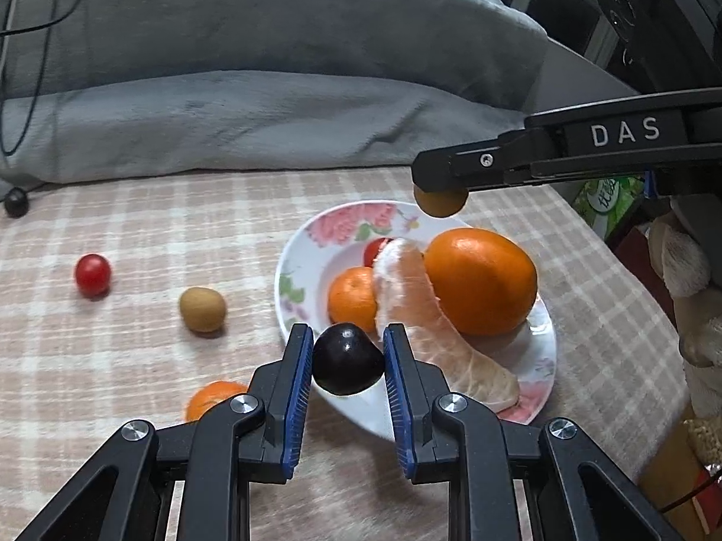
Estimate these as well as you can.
To check whether a tray fits between them, you run a ruler from the small mandarin seen at x=352, y=301 toward the longan. Which way in the picture does it point, right or left? -> left
If they were exactly equal in size, which would fill less of the frame: the dark plum or the peeled pomelo segment? -> the peeled pomelo segment
To back away from the longan, should the gripper move toward the left or right side of the image? -> right
